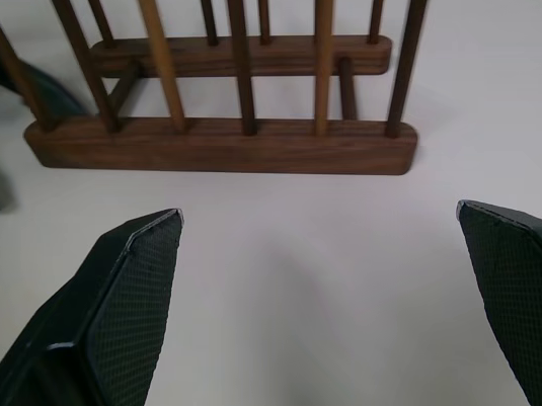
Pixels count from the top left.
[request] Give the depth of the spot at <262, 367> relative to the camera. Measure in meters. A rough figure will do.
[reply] 0.15 m
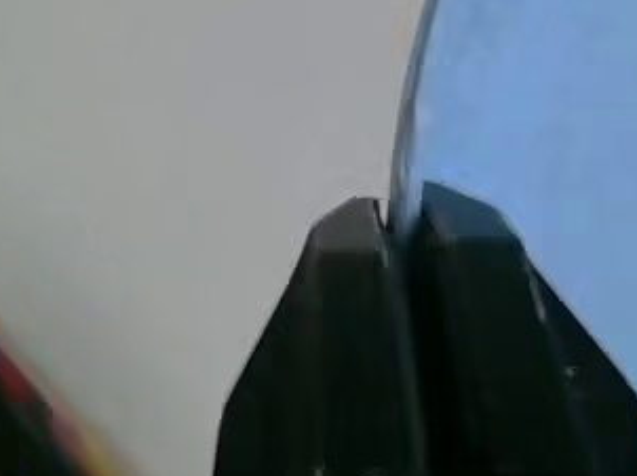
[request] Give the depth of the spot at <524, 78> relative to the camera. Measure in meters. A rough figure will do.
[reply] 0.12 m
